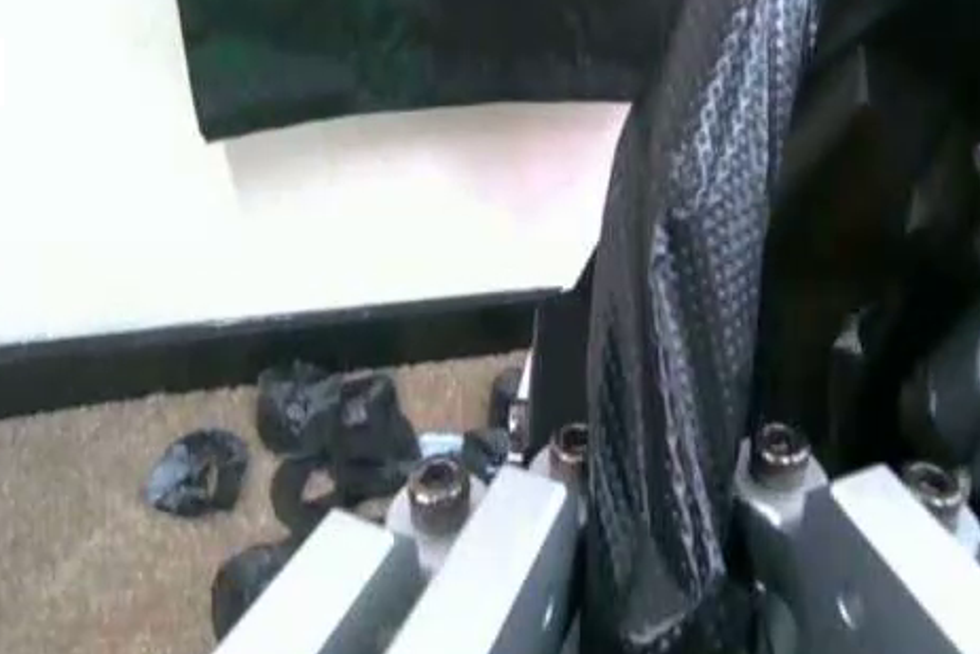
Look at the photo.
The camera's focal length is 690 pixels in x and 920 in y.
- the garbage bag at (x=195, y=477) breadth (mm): 62
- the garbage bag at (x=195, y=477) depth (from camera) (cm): 49
